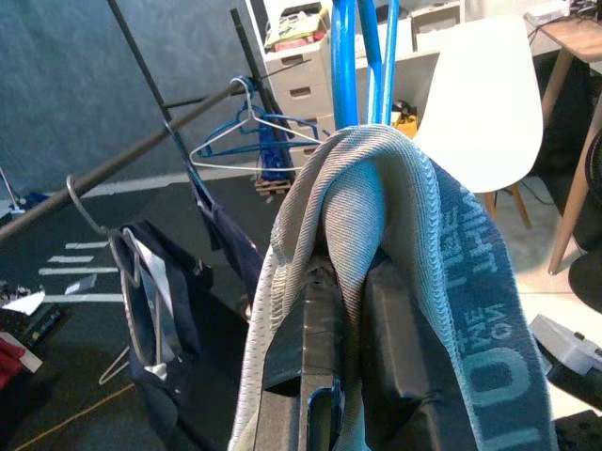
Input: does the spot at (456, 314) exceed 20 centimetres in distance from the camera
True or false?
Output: false
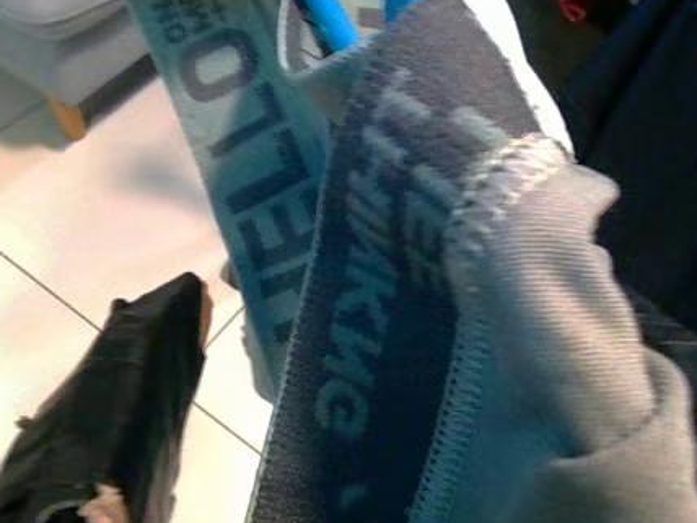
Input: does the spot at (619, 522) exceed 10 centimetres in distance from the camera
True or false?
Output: false
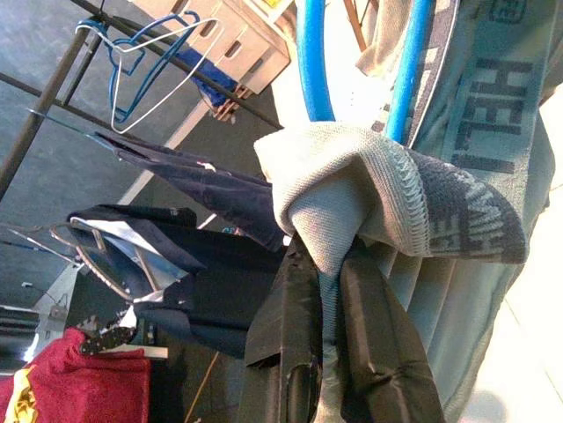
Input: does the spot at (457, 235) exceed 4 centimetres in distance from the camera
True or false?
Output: true
